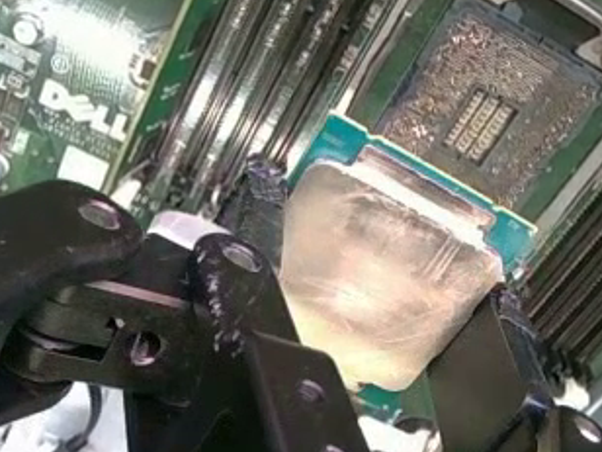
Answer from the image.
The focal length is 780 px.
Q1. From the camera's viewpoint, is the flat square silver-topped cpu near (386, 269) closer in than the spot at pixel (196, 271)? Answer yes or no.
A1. no

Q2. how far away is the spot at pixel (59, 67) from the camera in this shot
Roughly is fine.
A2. 0.22 meters

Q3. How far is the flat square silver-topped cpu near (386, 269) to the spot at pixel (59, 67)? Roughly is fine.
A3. 0.12 meters

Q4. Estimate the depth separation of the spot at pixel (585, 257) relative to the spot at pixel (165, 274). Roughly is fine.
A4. 0.13 meters

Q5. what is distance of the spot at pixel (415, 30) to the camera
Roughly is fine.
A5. 0.21 meters

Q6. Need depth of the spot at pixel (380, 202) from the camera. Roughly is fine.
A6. 0.14 meters

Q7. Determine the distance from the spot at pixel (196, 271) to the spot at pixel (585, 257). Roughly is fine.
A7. 0.17 meters

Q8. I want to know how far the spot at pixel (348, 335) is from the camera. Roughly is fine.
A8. 0.15 meters

